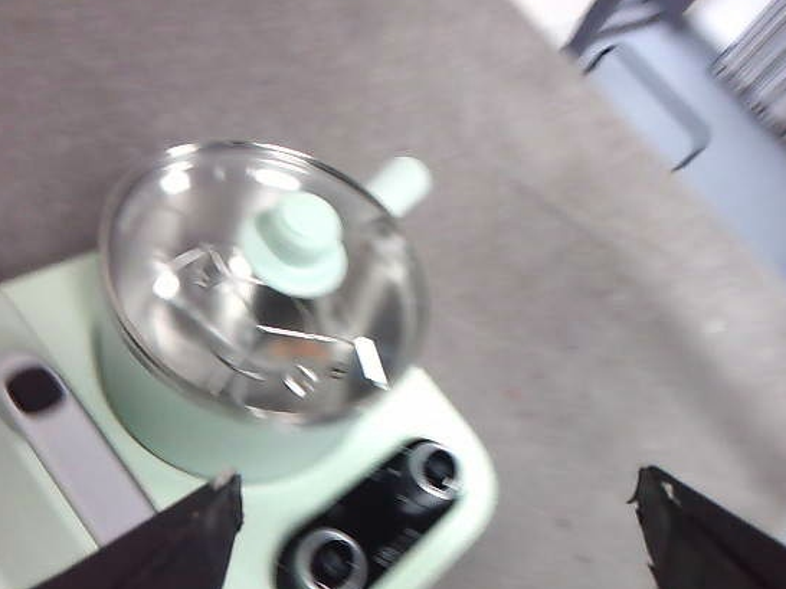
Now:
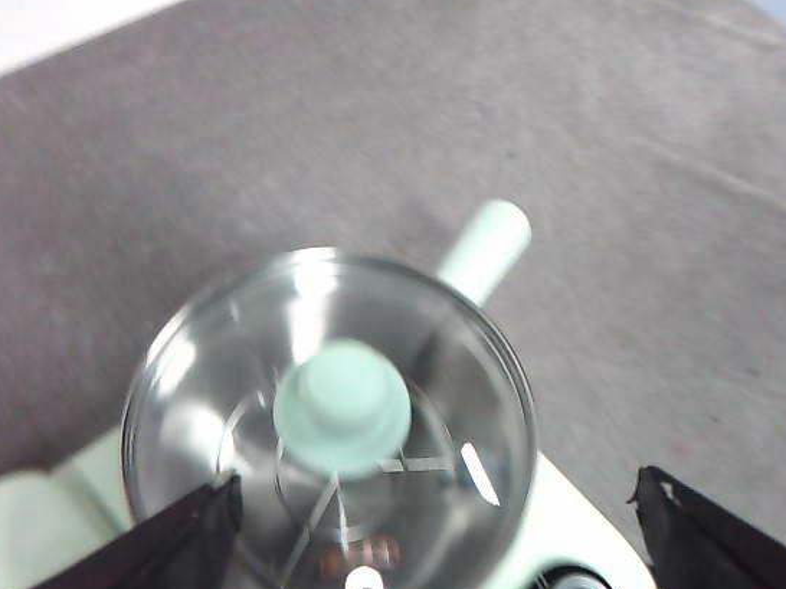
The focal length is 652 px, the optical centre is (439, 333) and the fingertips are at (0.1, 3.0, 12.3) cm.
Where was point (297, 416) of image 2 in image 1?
[260, 244]
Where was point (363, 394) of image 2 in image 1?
[321, 232]
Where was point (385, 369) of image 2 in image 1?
[337, 223]
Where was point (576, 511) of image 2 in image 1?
[437, 406]
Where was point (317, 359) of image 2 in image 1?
[292, 198]
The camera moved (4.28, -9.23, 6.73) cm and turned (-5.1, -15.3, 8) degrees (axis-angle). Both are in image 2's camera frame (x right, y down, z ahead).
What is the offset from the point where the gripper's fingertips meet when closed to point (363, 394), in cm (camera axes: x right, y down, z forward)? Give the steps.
Match in image 1: (321, 232)
Lens distortion: small
Corrected for the turn = (321, 232) rotated by (5.1, 15.3, -8) degrees = (479, 179)
Parallax in y = 179 - 394 = -215 px
Pixels from centre = 179 - 333 = -154 px
Depth = (focal length * move down - pixels from centre * move ahead) / parallax = (652 * (-9.23) - (-154) * 6.73) / (-215) = (-6017.96 - (-1036.42)) / (-215) = -4981.54 / (-215) = 23.2 cm
Right of the camera = (x - centre x) * depth / focal length = (363 - 439) * 23.2 / 652 = -2.7 cm
Down from the camera = (y - centre y) * depth / focal length = (394 - 333) * 23.2 / 652 = 2.2 cm
Offset = (right, down, depth) - fingertips = (-2.7, 2.2, 23.2) - (0.1, 3.0, 12.3) = (-2.8, -0.8, 10.9) cm
Between the fingers? no
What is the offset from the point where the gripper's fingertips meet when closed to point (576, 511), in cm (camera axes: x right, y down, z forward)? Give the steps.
Match in image 1: (437, 406)
Lens distortion: small
Corrected for the turn = (437, 406) rotated by (5.1, 15.3, -8) degrees = (621, 336)
Parallax in y = 336 - 511 = -175 px
Pixels from centre = 336 - 333 = 3 px
Depth = (focal length * move down - pixels from centre * move ahead) / parallax = (652 * (-9.23) - 3 * 6.73) / (-175) = (-6017.96 - 20.19) / (-175) = -6038.15 / (-175) = 34.5 cm
Right of the camera = (x - centre x) * depth / focal length = (576 - 439) * 34.5 / 652 = 7.2 cm
Down from the camera = (y - centre y) * depth / focal length = (511 - 333) * 34.5 / 652 = 9.4 cm
Offset = (right, down, depth) - fingertips = (7.2, 9.4, 34.5) - (0.1, 3.0, 12.3) = (7.1, 6.4, 22.2) cm
Between the fingers? no
